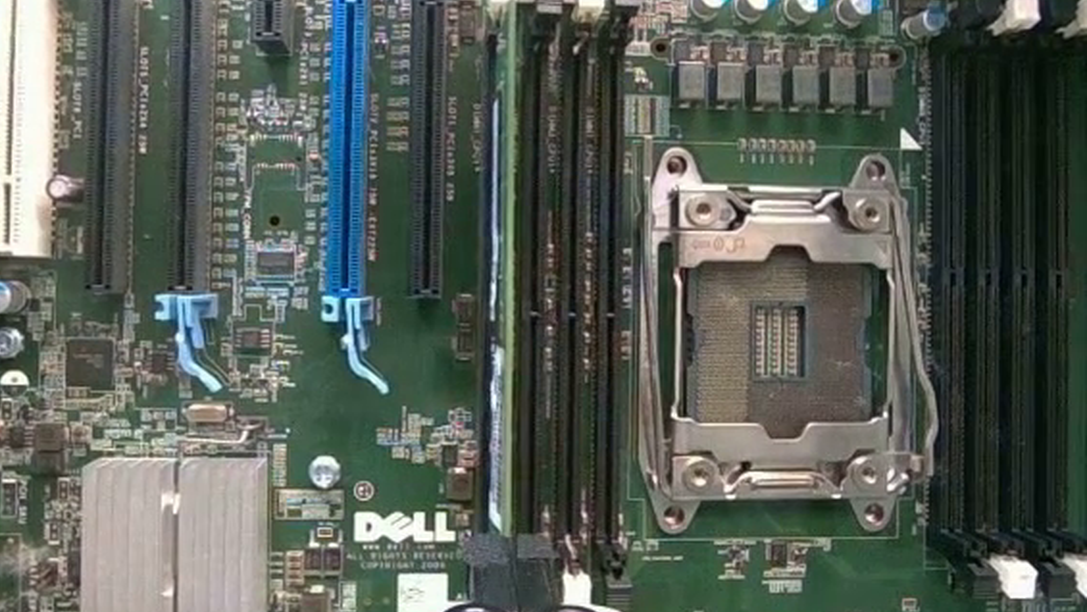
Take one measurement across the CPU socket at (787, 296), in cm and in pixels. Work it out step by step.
True size: about 8.5 cm
Edge pixels: (787, 187), (787, 499)
Size in pixels = 499 - 187 = 312 px
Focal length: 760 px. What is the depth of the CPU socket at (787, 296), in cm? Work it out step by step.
Distance from the camera = focal length * true size / size in pixels = 760 * 8.5 / 312 = 20.7 cm
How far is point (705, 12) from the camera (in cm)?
20.6
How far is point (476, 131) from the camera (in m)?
0.206
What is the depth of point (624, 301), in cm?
20.5
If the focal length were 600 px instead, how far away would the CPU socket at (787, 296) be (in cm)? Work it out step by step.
Distance from the camera = focal length * true size / size in pixels = 600 * 8.5 / 312 = 16.3 cm
